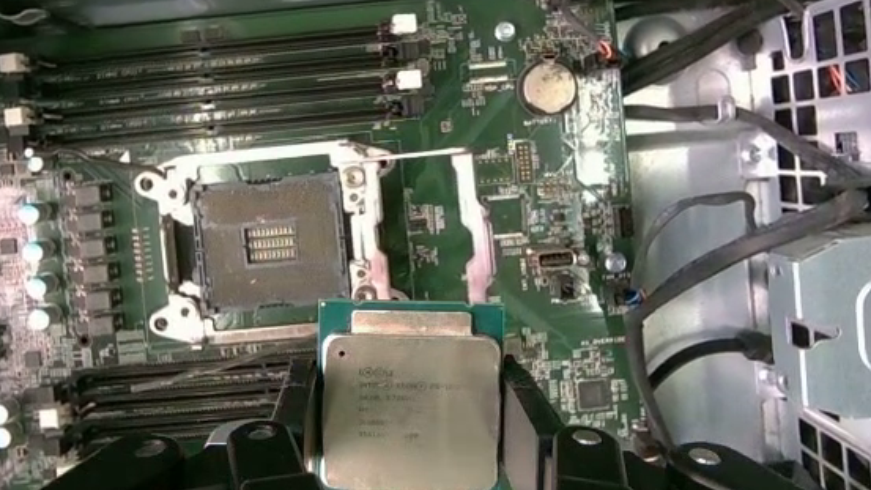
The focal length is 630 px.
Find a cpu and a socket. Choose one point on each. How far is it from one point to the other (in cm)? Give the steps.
Cpu: pixel (411, 410), depth ≈ 14.7 cm
Socket: pixel (268, 245), depth ≈ 24.6 cm
Offset across the image ≈ 5.7 cm
Depth offset = 24.6 - 14.7 = 9.9 cm
Distance = sqrt(offset across the image^2 + depth offset^2) = sqrt(5.7^2 + 9.9^2) = 11.4 cm
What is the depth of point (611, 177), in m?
0.246
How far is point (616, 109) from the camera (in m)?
0.246
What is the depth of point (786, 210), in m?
0.246
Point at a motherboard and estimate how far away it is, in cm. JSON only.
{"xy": [504, 191], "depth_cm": 24.7}
